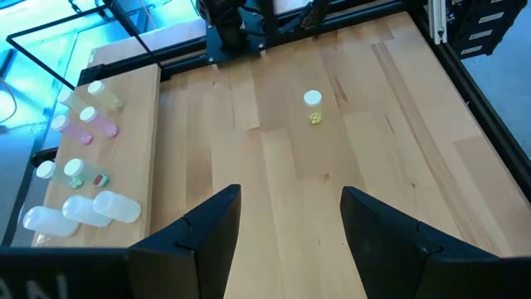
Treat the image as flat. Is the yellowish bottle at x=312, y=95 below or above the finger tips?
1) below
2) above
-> 2) above
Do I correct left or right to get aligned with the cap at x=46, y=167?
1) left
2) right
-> 1) left
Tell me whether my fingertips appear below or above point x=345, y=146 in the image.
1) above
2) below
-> 2) below
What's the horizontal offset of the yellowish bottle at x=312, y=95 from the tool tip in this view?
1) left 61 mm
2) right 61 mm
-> 2) right 61 mm
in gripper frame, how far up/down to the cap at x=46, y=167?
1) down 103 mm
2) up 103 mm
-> 1) down 103 mm
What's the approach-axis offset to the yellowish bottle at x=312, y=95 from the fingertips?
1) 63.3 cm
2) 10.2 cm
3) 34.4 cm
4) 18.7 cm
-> 3) 34.4 cm
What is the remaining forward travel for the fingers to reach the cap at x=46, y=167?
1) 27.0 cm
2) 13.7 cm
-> 1) 27.0 cm
